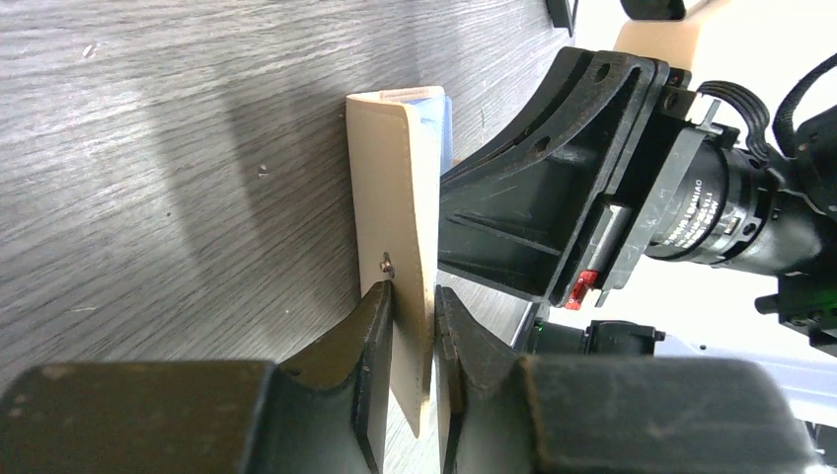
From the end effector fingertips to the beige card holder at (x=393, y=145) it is 5.1 centimeters.
